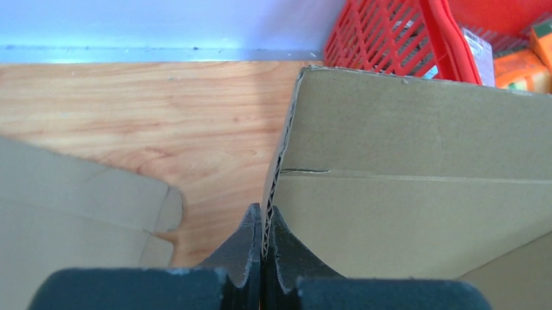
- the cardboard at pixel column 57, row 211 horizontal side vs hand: Left
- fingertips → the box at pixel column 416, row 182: 3 in
